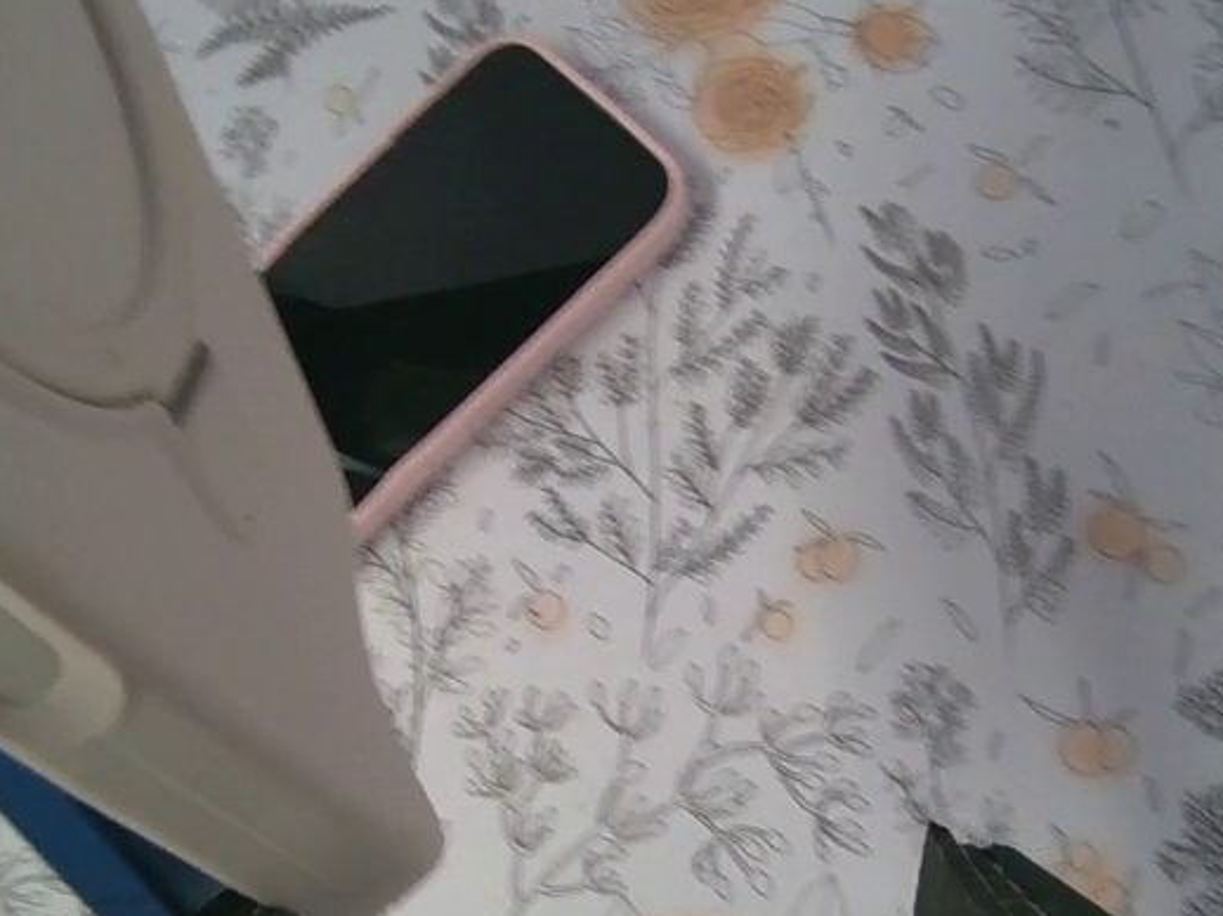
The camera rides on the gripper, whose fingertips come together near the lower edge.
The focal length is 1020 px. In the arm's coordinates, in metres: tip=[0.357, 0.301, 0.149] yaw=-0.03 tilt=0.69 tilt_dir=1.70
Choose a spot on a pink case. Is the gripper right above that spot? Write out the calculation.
Pink case: pixel (404, 482)
Spot straight below the gripper: (726, 845)
Gap right in the image ≈ -0.077 m
Gap up in the image ≈ 0.086 m
Image right, in the arm's axes = (cos(yaw), sin(yaw)) = (cos(-0.03), sin(-0.03)) = (1.000, -0.030)
Image up, in the arm's axes = (-sin(yaw), cos(yaw)) = (0.030, 1.000)
Move = gap right × image right + gap up × image up = -0.077 × (1.000, -0.030) + 0.086 × (0.030, 1.000) = (-0.074, 0.088) m
Goal = tip + move = (0.357, 0.301) + (-0.074, 0.088) = (0.283, 0.389) m
Distance to move = √((-0.074)² + 0.088²) = 0.115 m
Lined up (within 0.02 m)? 0.115 ≥ 0.02, so no
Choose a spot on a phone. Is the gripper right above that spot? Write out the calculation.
Phone: pixel (508, 211)
Spot straight below the gripper: (726, 845)
Gap right in the image ≈ -0.051 m
Gap up in the image ≈ 0.154 m
Image right, in the arm's axes = (cos(yaw), sin(yaw)) = (cos(-0.03), sin(-0.03)) = (1.000, -0.030)
Image up, in the arm's axes = (-sin(yaw), cos(yaw)) = (0.030, 1.000)
Move = gap right × image right + gap up × image up = -0.051 × (1.000, -0.030) + 0.154 × (0.030, 1.000) = (-0.046, 0.156) m
Goal = tip + move = (0.357, 0.301) + (-0.046, 0.156) = (0.311, 0.457) m
Distance to move = √((-0.046)² + 0.156²) = 0.163 m
Lined up (within 0.02 m)? 0.163 ≥ 0.02, so no
